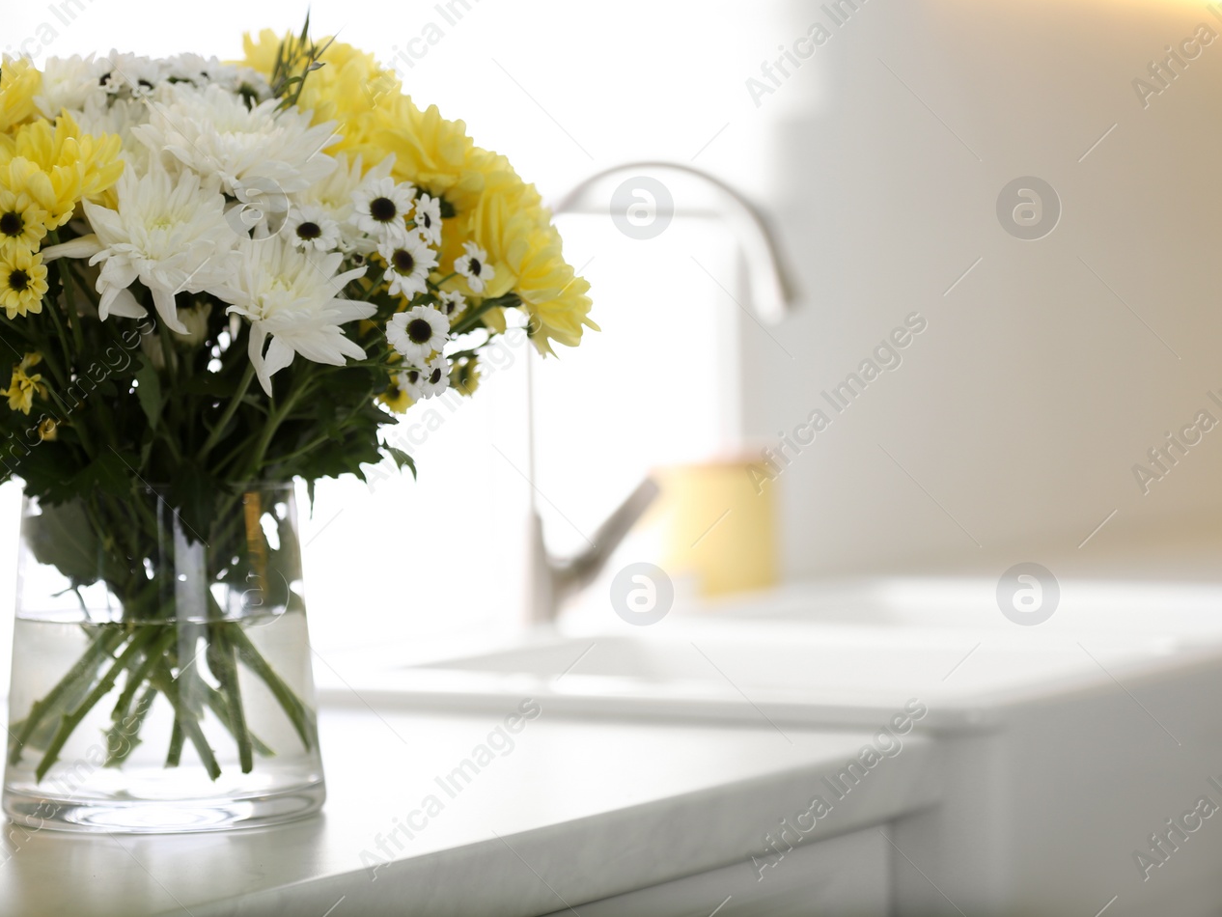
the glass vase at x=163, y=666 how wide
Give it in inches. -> ~6.6 inches
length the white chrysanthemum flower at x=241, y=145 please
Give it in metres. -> ~0.096 metres
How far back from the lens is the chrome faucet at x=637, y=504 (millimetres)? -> ~1981 millimetres
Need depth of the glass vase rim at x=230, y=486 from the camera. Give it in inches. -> ~48.0 inches
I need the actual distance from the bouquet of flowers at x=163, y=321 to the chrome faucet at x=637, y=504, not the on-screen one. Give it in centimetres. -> ~86.9 centimetres
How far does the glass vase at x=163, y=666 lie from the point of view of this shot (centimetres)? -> ~120.3 centimetres
